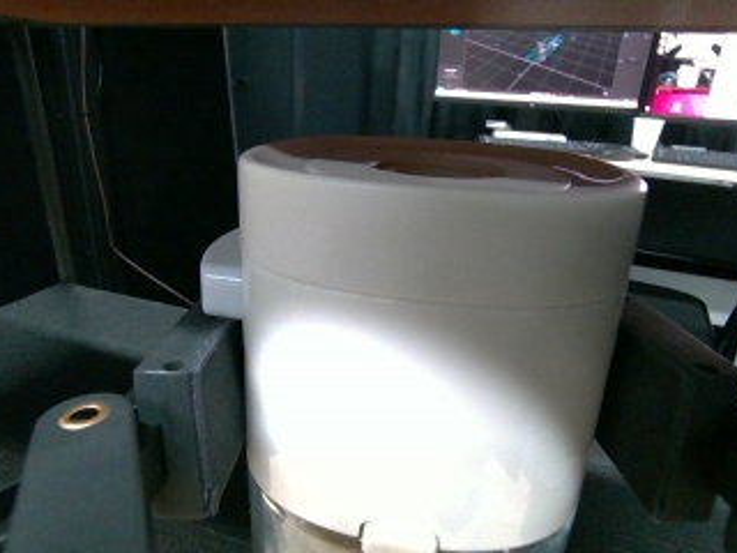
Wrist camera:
The surface at (648, 402) lies at roughly 3.0 in from the camera.
The real-world distance between the surface at (150, 427) and the surface at (648, 402) is approximately 2.9 in.
The distance from the surface at (411, 399) to the surface at (680, 406) is 1.5 in.
As the crow flies, the surface at (173, 346) to the surface at (339, 473) is 1.2 in.
Relative to the camera, the surface at (666, 468) sits at a depth of 2.9 in.
